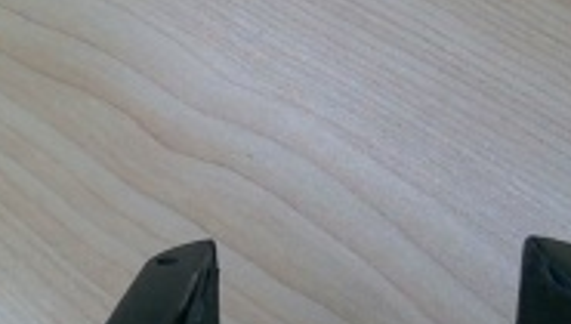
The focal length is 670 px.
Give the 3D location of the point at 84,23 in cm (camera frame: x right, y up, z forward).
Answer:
(-6.3, 4.3, 22.1)

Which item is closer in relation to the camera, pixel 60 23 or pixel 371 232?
pixel 371 232

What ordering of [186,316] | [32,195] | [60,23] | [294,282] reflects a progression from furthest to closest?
[60,23] > [32,195] > [294,282] > [186,316]

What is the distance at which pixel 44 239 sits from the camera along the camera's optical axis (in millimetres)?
189

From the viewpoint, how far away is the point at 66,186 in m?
0.196

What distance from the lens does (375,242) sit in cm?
17.7

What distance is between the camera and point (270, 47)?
0.684 ft

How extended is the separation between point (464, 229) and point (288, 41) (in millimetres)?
78

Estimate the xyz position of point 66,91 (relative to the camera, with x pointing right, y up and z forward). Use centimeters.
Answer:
(-6.6, 2.1, 21.0)

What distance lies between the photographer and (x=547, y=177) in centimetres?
17.9

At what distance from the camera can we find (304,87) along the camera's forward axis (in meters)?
0.201

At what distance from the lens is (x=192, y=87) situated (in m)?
0.205

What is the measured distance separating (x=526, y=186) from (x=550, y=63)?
0.040m

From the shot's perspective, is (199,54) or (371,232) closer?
(371,232)

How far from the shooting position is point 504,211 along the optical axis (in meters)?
0.176

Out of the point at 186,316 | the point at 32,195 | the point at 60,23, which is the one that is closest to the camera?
the point at 186,316

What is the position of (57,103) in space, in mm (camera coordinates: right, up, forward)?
(-69, 17, 209)

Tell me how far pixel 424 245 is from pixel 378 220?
0.014m

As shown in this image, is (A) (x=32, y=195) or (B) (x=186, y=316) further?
(A) (x=32, y=195)

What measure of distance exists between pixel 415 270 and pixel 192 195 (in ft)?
0.212

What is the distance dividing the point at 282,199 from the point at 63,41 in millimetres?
90

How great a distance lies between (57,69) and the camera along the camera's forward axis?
0.703ft

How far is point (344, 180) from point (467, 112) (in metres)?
0.040
